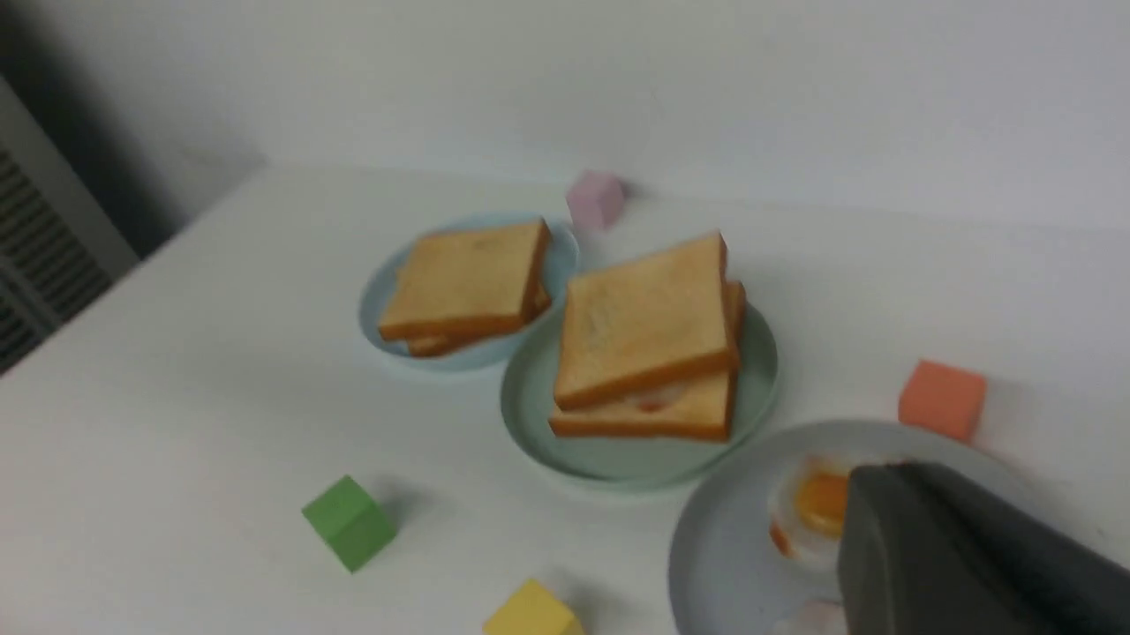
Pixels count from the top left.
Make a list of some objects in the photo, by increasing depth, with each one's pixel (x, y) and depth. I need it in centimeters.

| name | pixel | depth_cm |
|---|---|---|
| gray plate | [726, 576] | 41.8 |
| fried egg | [807, 508] | 42.6 |
| orange block | [937, 398] | 42.9 |
| green block | [352, 525] | 47.2 |
| toast sandwich | [701, 408] | 48.1 |
| toast sandwich | [658, 320] | 50.1 |
| light green plate | [526, 397] | 55.2 |
| toast sandwich | [484, 282] | 61.0 |
| light blue plate | [561, 264] | 65.1 |
| pink block | [596, 200] | 66.2 |

